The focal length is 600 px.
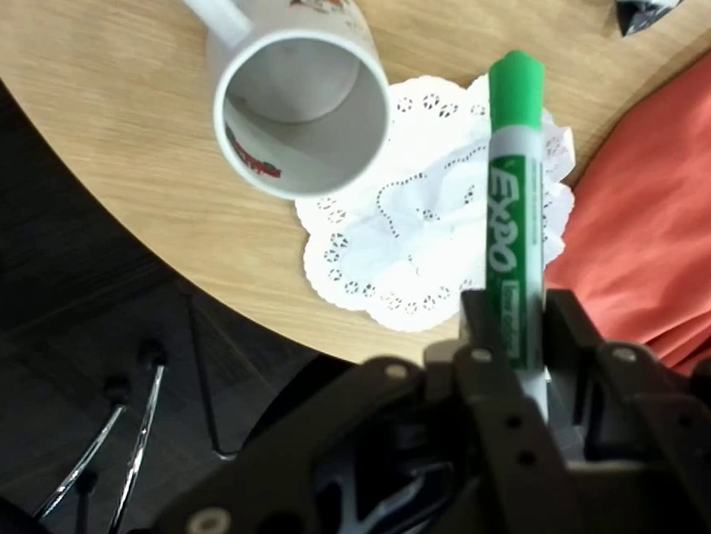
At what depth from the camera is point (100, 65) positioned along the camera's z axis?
1.181 ft

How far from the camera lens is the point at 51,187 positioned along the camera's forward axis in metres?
1.201

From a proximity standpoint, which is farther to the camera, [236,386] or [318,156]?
[236,386]

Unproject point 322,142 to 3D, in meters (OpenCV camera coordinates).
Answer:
(-0.020, -0.076, 0.364)

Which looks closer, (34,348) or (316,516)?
(316,516)

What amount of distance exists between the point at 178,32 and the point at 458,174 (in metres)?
0.200

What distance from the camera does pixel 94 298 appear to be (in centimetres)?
137.3

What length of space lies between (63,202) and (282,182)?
1052 mm

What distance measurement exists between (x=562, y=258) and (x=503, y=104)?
32.3 cm

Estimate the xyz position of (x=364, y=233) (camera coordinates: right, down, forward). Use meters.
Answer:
(0.007, -0.025, 0.452)

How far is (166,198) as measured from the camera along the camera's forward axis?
0.418 m

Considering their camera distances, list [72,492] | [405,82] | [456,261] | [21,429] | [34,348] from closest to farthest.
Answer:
[405,82] → [456,261] → [34,348] → [21,429] → [72,492]

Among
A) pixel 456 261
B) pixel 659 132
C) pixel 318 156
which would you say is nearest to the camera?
pixel 318 156

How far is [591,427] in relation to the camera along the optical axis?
0.412 feet

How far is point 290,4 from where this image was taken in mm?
283

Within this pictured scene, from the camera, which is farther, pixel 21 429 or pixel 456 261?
pixel 21 429

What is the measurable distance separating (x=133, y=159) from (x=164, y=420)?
55.51 inches

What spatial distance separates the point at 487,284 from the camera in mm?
162

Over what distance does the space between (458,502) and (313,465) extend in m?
0.023

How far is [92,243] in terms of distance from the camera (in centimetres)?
128.8

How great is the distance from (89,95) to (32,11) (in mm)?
50

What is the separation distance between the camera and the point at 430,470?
0.423 ft

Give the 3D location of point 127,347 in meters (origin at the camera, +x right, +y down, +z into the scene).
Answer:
(-0.540, 0.192, 1.481)
